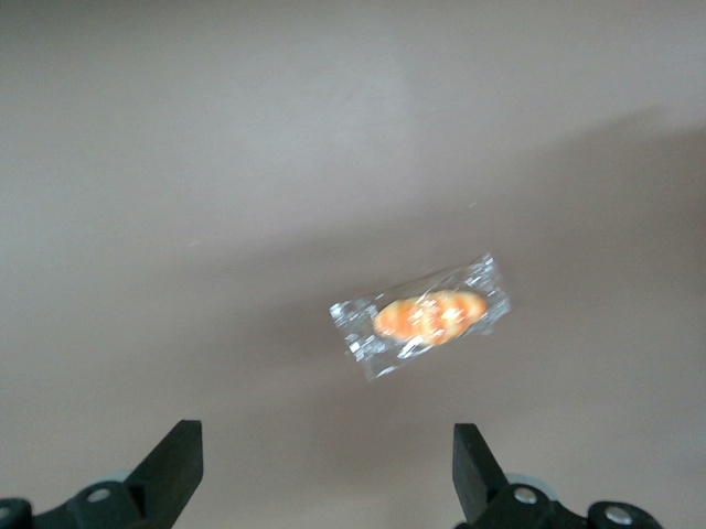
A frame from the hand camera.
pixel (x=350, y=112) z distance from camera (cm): 48.4
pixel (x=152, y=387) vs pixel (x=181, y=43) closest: pixel (x=181, y=43)
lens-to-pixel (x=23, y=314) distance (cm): 51.2
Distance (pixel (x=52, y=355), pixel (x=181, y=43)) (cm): 40.2
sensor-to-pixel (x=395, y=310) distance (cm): 52.5
